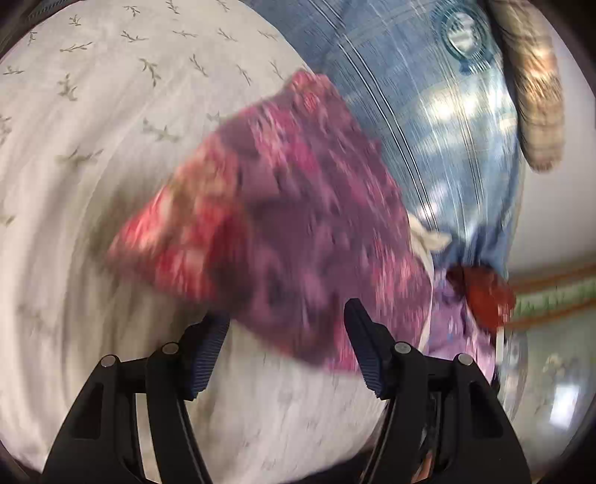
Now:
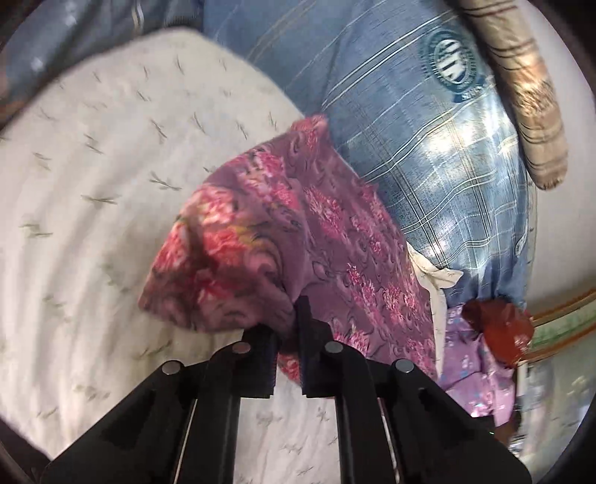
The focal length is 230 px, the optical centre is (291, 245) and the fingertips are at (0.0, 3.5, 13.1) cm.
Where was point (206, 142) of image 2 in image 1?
[207, 84]
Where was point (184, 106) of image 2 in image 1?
[181, 45]
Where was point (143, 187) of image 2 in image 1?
[134, 139]
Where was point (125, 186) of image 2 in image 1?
[109, 139]
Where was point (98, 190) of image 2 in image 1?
[75, 148]
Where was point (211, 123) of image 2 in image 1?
[211, 65]
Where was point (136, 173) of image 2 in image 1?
[124, 123]
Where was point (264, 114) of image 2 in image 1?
[267, 59]
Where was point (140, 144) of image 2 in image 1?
[129, 87]
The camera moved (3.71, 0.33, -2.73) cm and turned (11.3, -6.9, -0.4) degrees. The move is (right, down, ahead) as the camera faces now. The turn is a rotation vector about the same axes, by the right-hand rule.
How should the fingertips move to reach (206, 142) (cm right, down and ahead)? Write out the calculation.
Same point in image 1: (207, 84)
Lens distortion: too large to triangulate
Depth by eye: about 20.9 cm
Right of the camera: about -8.9 cm
Down from the camera: about -10.8 cm
From the fingertips = (right, down, depth) - fingertips = (-8.9, -10.8, 20.9) - (0.0, 3.5, 13.1) = (-8.9, -14.3, 7.8) cm
Between the fingers? no
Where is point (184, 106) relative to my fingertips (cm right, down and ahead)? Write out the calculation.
Same point in image 1: (181, 45)
Lens distortion: too large to triangulate
Depth by eye: about 20.2 cm
Right of the camera: about -12.0 cm
Down from the camera: about -15.7 cm
From the fingertips = (right, down, depth) - fingertips = (-12.0, -15.7, 20.2) - (0.0, 3.5, 13.1) = (-12.0, -19.2, 7.1) cm
Between the fingers? no
